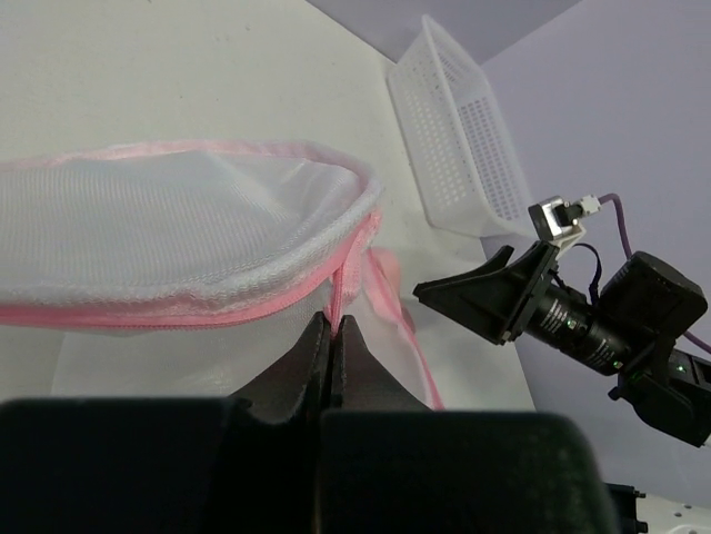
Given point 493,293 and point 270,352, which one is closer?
point 270,352

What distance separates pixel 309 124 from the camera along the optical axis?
0.504 meters

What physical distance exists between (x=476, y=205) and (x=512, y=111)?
0.346 m

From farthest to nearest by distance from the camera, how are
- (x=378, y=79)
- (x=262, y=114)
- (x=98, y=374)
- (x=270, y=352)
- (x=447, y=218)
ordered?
(x=378, y=79) → (x=447, y=218) → (x=262, y=114) → (x=270, y=352) → (x=98, y=374)

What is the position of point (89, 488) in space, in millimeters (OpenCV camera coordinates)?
(-18, 15, 30)

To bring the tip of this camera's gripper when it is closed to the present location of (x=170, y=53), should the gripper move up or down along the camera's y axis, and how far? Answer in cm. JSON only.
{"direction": "up", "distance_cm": 20.5}

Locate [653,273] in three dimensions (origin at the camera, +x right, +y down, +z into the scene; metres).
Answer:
(0.248, 0.003, 0.355)

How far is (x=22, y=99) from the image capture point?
269mm

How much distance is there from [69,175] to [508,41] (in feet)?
2.608

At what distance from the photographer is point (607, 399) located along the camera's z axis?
2.424 ft

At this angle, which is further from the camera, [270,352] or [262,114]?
[262,114]

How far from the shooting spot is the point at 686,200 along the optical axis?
26.16 inches

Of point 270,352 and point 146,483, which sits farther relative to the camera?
point 270,352

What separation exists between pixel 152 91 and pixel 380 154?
1.100 ft

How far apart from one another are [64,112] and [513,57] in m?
0.782

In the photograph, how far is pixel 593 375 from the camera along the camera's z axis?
2.458 feet

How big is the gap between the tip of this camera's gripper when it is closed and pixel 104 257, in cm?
15.9

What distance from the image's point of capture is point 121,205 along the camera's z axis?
262 mm

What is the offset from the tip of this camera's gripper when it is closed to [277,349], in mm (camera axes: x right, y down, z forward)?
(-56, 46, 200)

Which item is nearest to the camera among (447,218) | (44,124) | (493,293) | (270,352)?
(44,124)

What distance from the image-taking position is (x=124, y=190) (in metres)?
0.271

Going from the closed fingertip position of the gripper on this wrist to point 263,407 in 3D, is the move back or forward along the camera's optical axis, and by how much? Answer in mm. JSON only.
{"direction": "back", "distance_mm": 77}

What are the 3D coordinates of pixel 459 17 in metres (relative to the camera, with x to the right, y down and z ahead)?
(0.172, -0.410, 0.701)

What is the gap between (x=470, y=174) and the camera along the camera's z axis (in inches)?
23.07

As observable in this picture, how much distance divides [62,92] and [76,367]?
0.605 ft

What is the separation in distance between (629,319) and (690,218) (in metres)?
0.416

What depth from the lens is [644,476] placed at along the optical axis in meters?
0.711
